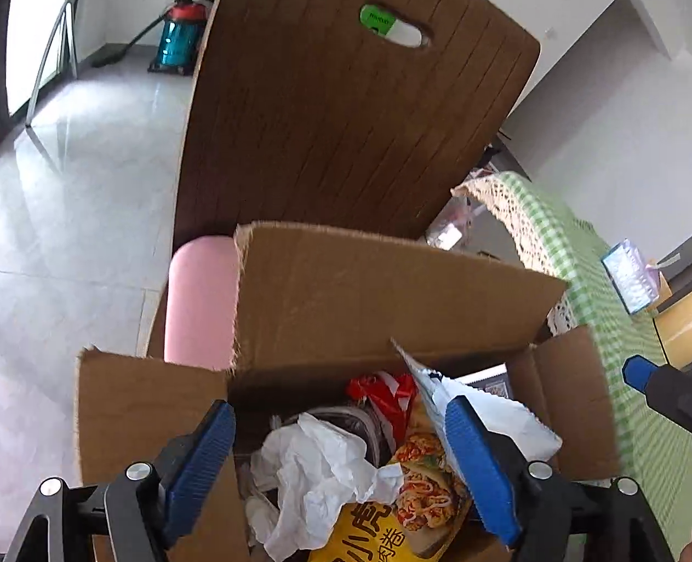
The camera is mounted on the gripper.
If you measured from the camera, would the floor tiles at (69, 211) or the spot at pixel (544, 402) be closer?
the spot at pixel (544, 402)
